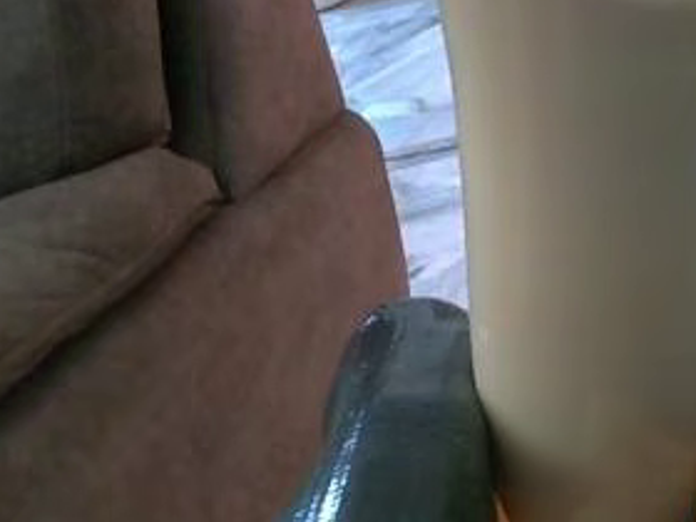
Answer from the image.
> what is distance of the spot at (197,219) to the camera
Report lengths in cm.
That's 91.4 centimetres.
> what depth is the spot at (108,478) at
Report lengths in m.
Maybe 0.845 metres.
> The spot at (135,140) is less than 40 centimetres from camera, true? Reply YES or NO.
NO
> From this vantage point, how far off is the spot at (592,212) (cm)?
Roughly 6.1 centimetres.
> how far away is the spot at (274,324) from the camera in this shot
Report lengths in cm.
Approximately 97.0 centimetres.
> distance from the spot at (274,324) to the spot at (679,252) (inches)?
Around 36.0 inches.
